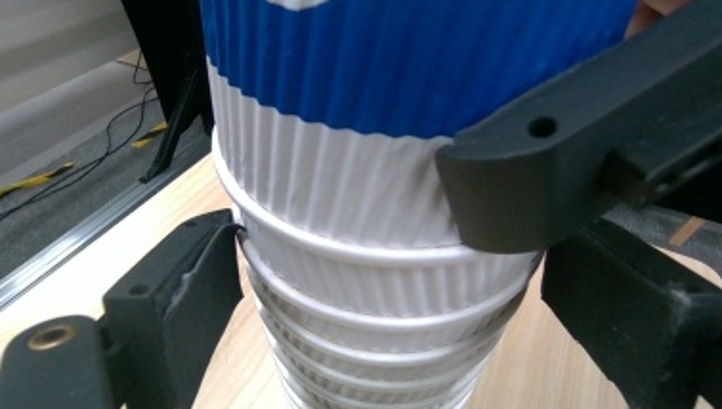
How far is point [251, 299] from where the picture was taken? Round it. The depth is 39 cm.
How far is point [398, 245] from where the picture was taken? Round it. The depth is 6 cm.
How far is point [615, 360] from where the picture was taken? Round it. The depth is 7 cm.
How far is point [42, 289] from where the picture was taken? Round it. The depth is 38 cm.
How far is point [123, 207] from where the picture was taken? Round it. The depth is 136 cm.
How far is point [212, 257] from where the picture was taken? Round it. The depth is 8 cm.
